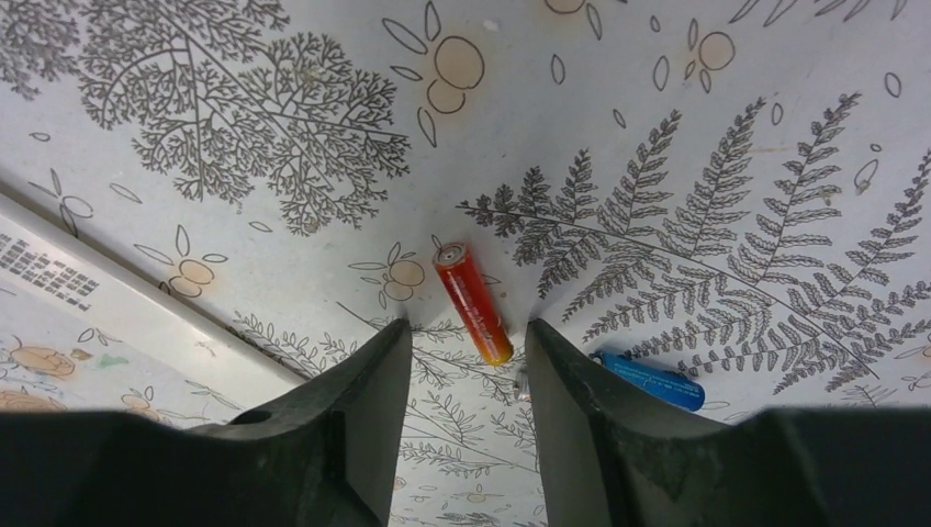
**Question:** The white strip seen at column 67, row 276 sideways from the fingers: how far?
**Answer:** Left 11.1 cm.

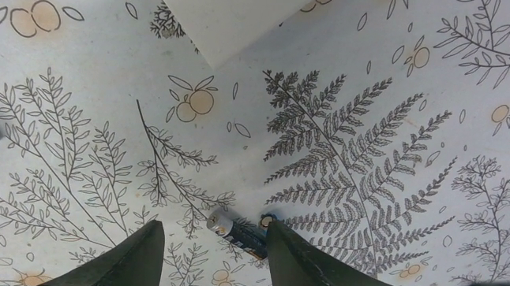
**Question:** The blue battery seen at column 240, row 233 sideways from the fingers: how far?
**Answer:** Right 1.3 cm.

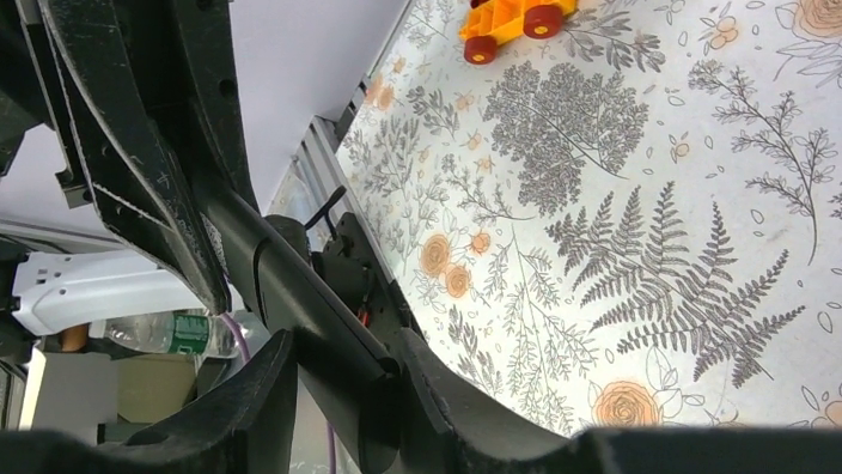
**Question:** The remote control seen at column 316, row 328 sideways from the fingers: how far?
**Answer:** Left 0.8 cm.

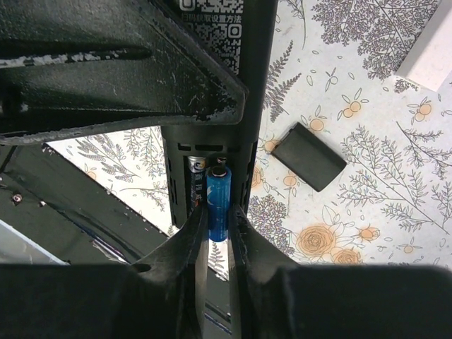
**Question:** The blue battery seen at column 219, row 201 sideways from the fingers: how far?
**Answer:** Right 0.1 cm.

